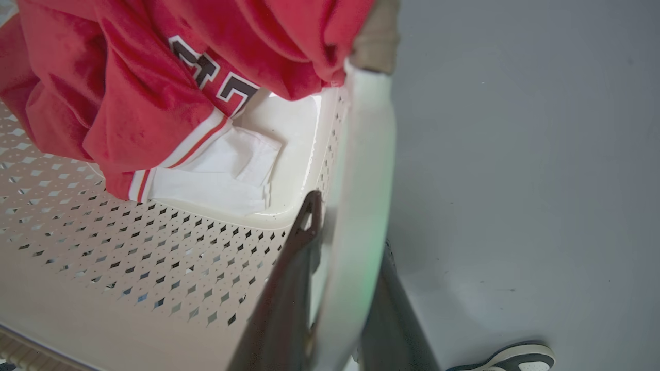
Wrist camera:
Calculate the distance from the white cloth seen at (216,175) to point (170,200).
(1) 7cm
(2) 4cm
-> (1) 7cm
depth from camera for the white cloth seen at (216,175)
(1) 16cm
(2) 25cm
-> (2) 25cm
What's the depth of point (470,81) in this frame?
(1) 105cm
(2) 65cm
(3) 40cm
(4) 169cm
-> (3) 40cm
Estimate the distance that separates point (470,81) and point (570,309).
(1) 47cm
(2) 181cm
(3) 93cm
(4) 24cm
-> (1) 47cm
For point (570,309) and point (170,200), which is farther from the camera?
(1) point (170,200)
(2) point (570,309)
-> (2) point (570,309)
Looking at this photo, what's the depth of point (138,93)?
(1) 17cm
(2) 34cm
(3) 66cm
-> (1) 17cm
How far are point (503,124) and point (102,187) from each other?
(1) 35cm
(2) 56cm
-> (2) 56cm
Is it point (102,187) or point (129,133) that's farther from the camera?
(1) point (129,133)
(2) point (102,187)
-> (2) point (102,187)
